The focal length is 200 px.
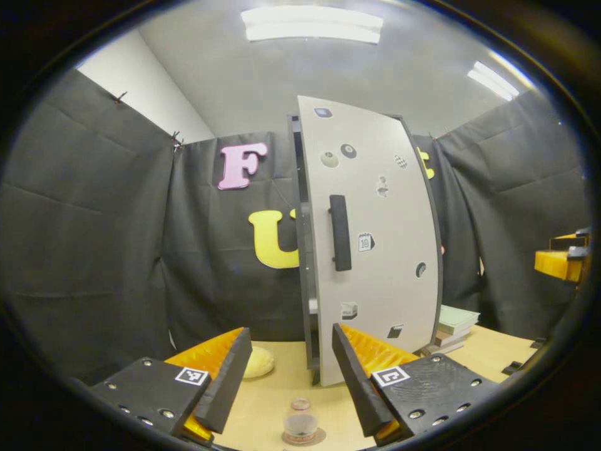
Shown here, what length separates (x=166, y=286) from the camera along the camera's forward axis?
2.692 ft

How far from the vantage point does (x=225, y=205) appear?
3.124ft

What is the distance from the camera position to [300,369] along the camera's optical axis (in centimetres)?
54.1

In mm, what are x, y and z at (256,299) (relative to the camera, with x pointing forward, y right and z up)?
(816, -190, -370)

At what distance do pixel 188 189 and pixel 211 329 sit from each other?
0.852m

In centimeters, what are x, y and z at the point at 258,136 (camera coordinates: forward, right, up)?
(109.3, -24.8, 61.5)

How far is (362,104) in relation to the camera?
1.849 meters

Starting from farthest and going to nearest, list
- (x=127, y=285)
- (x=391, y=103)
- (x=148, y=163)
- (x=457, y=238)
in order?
(x=391, y=103), (x=457, y=238), (x=148, y=163), (x=127, y=285)

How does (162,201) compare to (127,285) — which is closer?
(127,285)

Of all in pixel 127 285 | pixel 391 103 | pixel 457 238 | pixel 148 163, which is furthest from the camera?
pixel 391 103

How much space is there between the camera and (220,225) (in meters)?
0.916

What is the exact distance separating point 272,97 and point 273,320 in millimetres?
2354

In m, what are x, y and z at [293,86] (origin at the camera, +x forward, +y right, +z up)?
(1.628, -0.047, 1.672)

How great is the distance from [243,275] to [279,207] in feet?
1.308

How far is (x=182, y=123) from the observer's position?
5.097 feet

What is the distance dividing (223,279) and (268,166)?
0.693 metres

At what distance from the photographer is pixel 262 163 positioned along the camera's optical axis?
1039 millimetres

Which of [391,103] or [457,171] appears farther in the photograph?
[391,103]

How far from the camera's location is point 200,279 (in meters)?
0.841

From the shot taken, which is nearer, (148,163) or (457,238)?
(148,163)

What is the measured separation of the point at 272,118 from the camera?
2179 millimetres

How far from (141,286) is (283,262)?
2.227 ft

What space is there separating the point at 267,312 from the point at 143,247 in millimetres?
675
